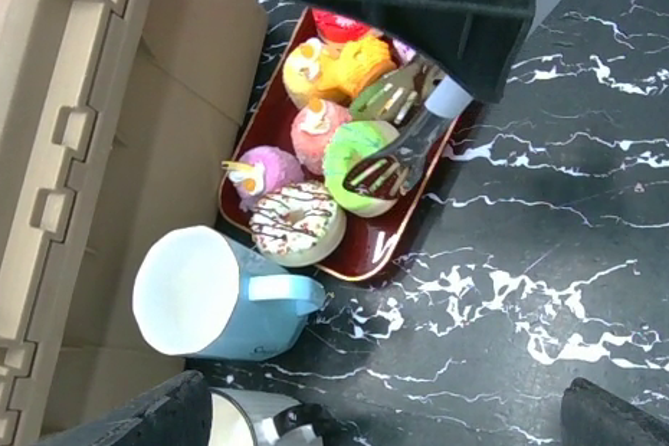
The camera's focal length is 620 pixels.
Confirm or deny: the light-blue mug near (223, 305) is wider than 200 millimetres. no
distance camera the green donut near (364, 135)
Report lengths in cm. ~42.3 centimetres
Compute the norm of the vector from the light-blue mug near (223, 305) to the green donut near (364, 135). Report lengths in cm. ~14.9 centimetres
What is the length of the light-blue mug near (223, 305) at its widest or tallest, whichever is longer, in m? ~0.116 metres
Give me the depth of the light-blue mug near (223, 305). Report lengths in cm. ~38.2 centimetres
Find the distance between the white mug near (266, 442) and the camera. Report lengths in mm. ~383 millimetres
